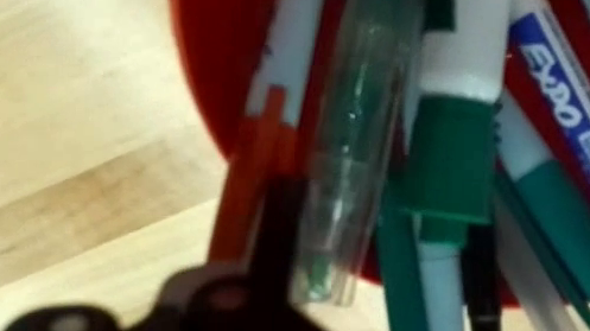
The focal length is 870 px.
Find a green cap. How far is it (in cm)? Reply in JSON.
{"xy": [449, 167], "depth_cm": 15.1}
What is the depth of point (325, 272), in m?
0.149
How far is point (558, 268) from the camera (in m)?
0.175
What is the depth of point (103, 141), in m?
0.255
